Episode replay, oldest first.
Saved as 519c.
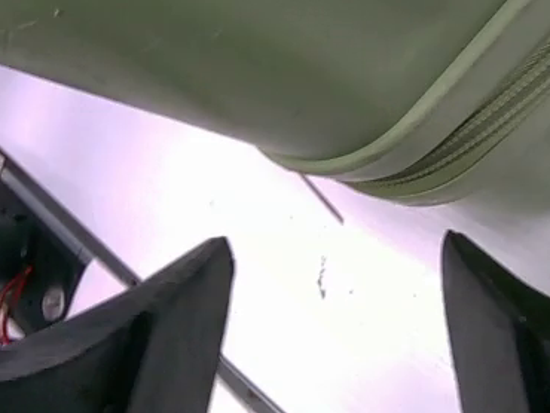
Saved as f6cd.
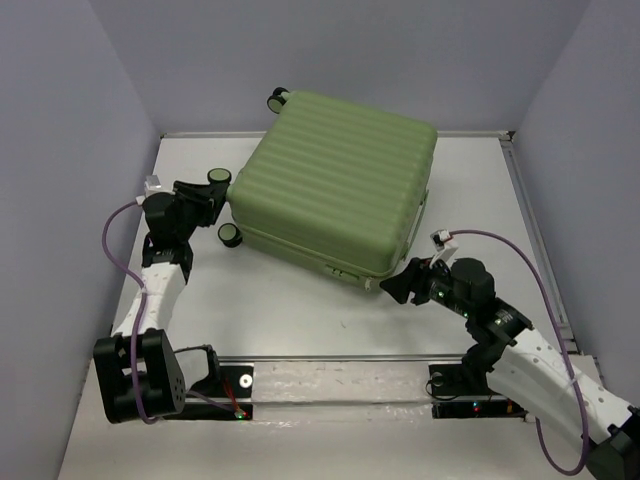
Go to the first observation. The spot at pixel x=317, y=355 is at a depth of 315 millimeters.
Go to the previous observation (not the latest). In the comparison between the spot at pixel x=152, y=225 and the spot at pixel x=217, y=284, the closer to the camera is the spot at pixel x=217, y=284.
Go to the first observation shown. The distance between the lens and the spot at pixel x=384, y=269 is 292 millimeters.
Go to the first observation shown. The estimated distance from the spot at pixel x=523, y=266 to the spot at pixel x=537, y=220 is 21 millimeters.
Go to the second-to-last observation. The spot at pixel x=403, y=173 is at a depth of 127 millimeters.
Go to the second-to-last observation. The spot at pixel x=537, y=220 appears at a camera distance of 239 millimeters.
